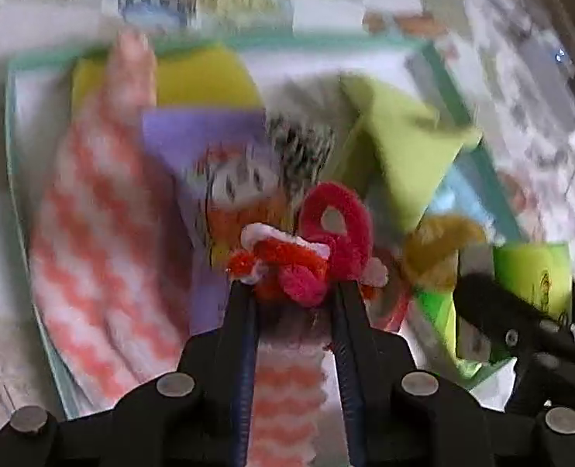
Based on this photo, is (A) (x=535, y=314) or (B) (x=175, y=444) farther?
(A) (x=535, y=314)

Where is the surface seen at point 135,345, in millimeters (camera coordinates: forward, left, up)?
(174, 58, -44)

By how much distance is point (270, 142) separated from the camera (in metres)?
0.191

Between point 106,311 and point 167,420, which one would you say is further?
point 106,311

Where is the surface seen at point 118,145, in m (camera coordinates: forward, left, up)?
(0.170, 0.064, 0.032)

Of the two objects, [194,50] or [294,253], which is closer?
[294,253]

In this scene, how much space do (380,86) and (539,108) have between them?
0.750 feet

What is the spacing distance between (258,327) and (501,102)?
367mm

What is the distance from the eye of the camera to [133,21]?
260 millimetres

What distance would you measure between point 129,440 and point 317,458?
0.599ft

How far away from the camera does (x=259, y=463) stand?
16.9 centimetres

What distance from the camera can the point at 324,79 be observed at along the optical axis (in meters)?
0.305

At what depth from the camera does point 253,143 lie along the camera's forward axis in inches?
7.24

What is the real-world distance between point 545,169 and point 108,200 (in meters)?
0.380

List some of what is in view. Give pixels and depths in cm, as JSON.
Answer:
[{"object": "red toy", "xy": [315, 242], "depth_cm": 13.0}]

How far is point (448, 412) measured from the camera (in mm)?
73

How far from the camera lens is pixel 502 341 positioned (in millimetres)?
149

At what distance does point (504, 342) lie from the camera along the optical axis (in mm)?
147
